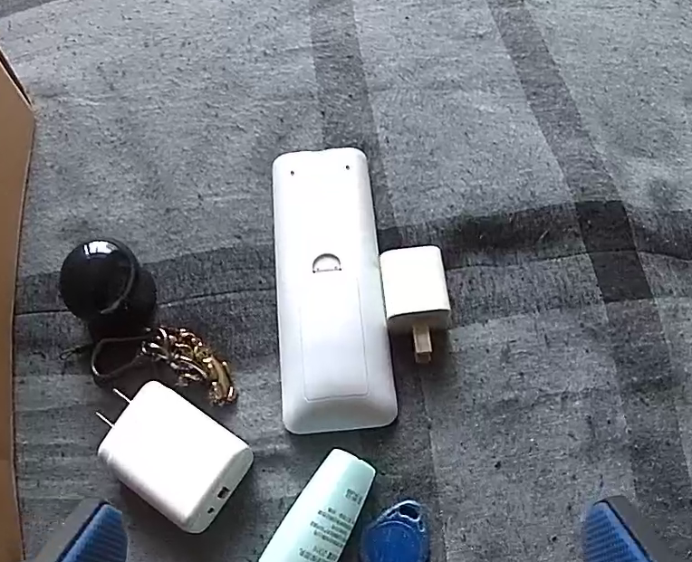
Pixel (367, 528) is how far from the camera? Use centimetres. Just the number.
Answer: 20.2
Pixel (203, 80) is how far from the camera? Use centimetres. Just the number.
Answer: 30.7
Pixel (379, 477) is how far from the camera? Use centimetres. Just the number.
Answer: 21.2
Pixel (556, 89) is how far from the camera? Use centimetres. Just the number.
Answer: 30.0
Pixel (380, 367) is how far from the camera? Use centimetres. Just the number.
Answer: 22.2
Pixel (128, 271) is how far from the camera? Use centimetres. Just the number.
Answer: 22.6
